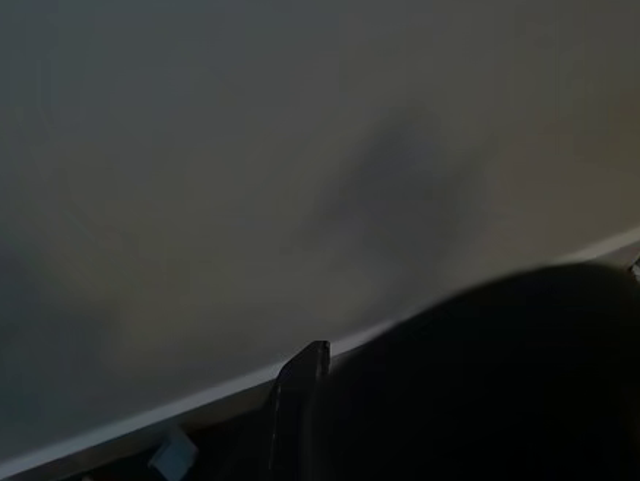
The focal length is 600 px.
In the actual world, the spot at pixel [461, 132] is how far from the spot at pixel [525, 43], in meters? Looks like 0.070 meters.
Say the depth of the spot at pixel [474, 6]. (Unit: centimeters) Close to 31.0 centimeters.
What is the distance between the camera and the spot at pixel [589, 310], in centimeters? Roughly 8.0 centimeters.
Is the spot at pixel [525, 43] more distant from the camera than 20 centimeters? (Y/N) Y.
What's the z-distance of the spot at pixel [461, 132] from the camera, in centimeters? Close to 39.3 centimeters.
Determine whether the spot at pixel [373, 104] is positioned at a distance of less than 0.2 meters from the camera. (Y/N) N.
